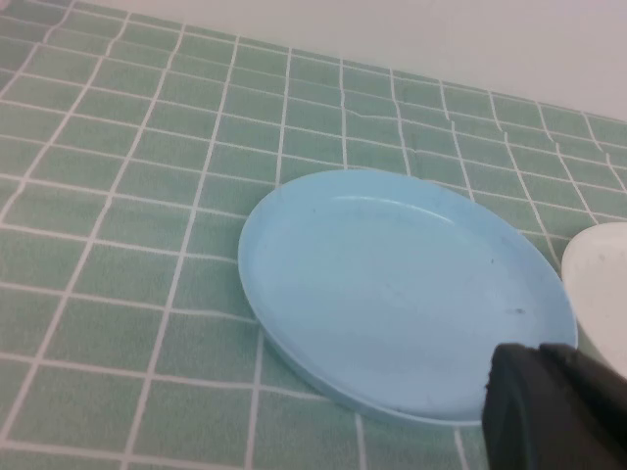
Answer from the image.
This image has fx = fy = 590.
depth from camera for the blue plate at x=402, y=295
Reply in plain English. Estimated at 33.2 centimeters.
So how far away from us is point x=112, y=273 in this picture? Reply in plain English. About 30.7 centimeters.
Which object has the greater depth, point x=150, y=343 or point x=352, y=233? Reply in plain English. Point x=352, y=233 sits farther back.
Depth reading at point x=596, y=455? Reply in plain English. It's roughly 7.4 centimeters from the lens.
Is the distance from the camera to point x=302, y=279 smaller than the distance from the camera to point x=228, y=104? yes
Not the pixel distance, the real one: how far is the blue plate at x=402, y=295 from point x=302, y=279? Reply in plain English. It comes to 5.7 centimeters.
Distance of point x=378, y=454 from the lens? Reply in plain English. Depth: 25.5 centimeters.
